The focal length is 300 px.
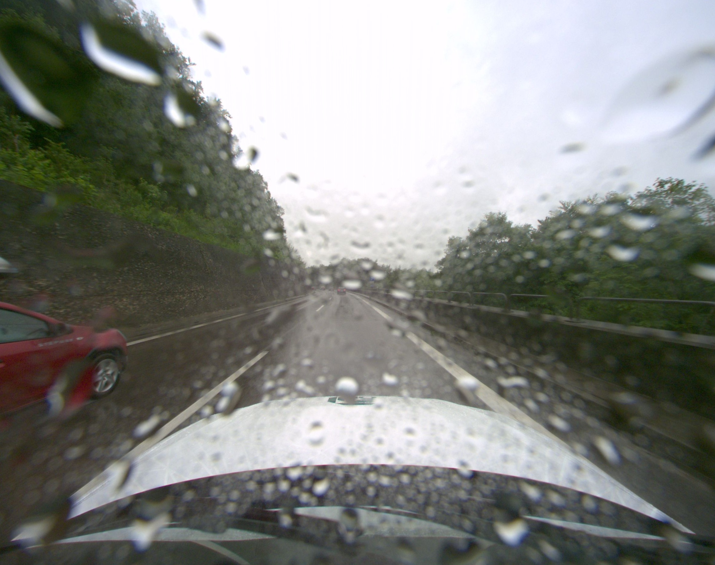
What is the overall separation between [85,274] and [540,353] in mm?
12084

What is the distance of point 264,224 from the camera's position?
62870 mm

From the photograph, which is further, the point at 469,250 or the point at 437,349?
the point at 469,250

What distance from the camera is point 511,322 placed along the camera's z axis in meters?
6.44

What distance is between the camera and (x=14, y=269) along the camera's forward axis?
6.76m

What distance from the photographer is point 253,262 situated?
27116 millimetres

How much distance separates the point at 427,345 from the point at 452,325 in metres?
2.67

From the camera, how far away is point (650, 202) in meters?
14.2

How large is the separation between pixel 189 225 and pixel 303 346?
18.5m

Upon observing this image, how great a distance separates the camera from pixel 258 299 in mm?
25156

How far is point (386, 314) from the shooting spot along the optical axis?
15930 mm

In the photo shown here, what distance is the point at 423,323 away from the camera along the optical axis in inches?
430

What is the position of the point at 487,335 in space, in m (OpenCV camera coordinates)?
(3.20, 1.29, 7.46)

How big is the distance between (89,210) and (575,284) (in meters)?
36.8

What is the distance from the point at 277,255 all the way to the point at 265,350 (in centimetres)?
3482

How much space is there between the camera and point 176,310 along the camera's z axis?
1263cm

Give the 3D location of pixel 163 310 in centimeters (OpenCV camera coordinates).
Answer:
(-793, 111, 1182)

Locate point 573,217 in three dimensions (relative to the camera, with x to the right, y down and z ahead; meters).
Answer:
(22.79, -6.79, 32.38)

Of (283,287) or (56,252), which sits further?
(283,287)

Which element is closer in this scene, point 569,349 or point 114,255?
point 569,349

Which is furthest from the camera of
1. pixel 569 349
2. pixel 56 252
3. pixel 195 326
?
pixel 195 326

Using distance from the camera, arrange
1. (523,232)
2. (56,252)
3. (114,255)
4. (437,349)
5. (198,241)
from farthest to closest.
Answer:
1. (523,232)
2. (198,241)
3. (114,255)
4. (56,252)
5. (437,349)

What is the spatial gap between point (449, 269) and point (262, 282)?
63.5ft
